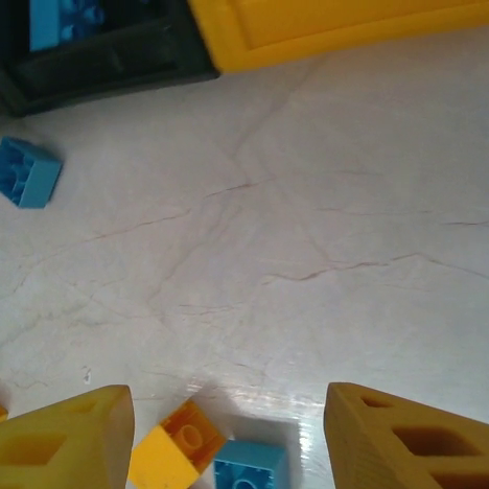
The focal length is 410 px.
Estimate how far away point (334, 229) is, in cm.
18.7
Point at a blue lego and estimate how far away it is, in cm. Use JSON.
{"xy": [24, 172], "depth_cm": 25.2}
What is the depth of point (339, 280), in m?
0.188
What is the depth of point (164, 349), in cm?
23.2
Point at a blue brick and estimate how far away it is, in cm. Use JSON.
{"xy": [250, 469], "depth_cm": 19.8}
